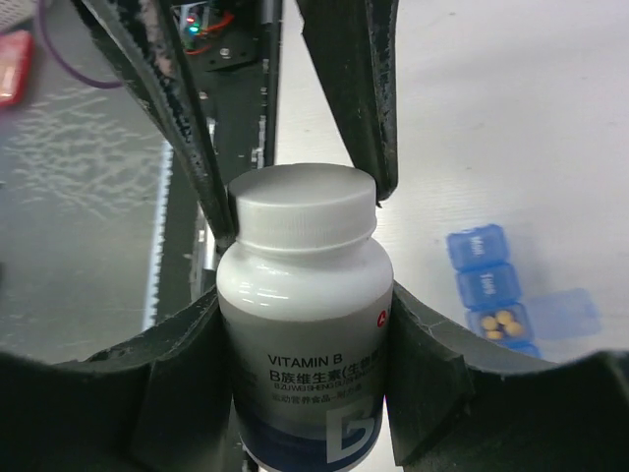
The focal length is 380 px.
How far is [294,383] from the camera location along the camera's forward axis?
97mm

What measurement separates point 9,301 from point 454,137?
0.541 m

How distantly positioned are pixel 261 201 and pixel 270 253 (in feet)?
0.041

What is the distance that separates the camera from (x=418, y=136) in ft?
1.097

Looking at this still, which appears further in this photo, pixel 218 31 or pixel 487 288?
pixel 218 31

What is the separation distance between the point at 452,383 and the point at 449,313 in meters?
0.244

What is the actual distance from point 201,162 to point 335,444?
8.4 cm

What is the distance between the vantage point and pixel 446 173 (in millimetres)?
318

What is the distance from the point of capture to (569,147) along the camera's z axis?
0.289 meters

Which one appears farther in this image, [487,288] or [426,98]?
[426,98]

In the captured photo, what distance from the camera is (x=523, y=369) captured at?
6.1 centimetres

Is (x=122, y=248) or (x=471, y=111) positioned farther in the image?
(x=122, y=248)

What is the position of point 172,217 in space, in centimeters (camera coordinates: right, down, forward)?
(-15.1, -2.1, 40.8)

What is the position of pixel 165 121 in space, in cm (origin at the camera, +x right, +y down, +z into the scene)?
(-3.0, -2.3, 7.7)

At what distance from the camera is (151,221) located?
417mm

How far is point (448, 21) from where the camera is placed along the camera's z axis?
1.143 ft

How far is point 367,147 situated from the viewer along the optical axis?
3.82 inches

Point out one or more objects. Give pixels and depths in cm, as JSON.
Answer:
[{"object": "white vitamin bottle", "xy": [305, 379], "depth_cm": 9.7}]
